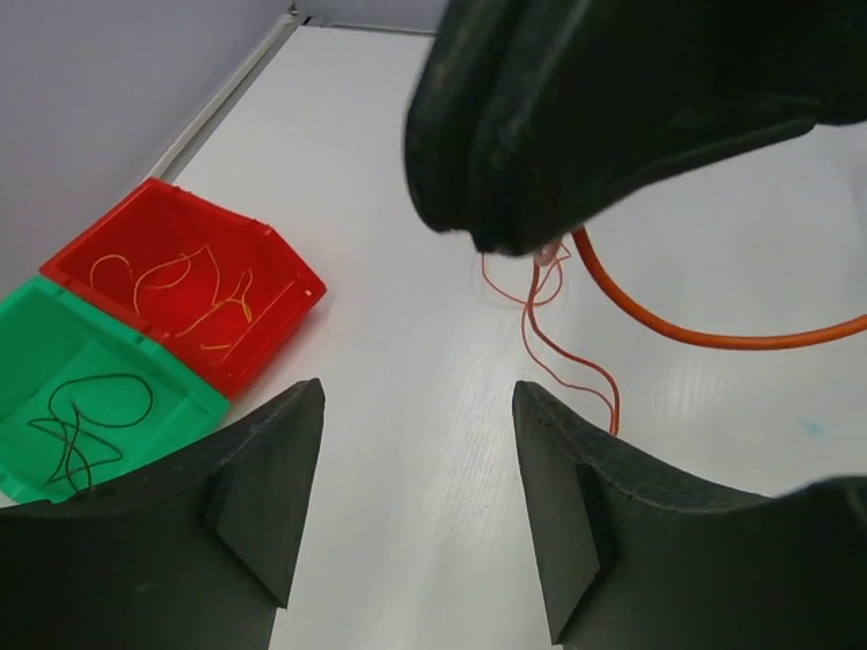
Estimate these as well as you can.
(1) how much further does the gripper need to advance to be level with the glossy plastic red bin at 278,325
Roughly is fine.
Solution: 19 centimeters
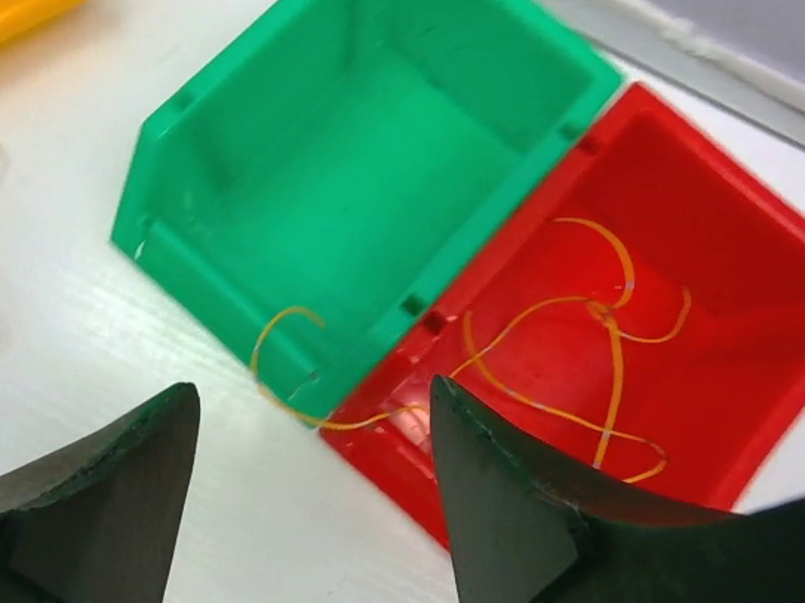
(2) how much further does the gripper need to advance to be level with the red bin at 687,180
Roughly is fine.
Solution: 11 centimeters
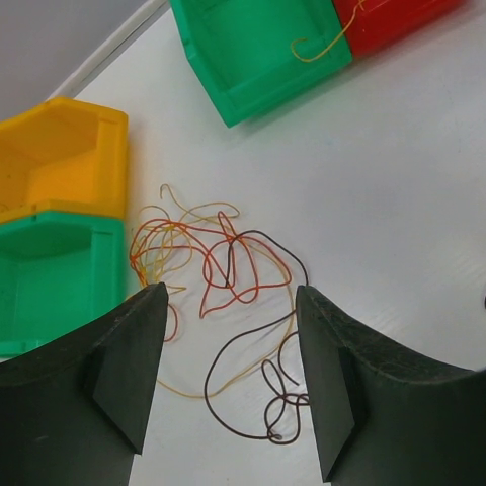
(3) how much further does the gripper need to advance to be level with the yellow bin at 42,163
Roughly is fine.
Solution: 30 centimeters
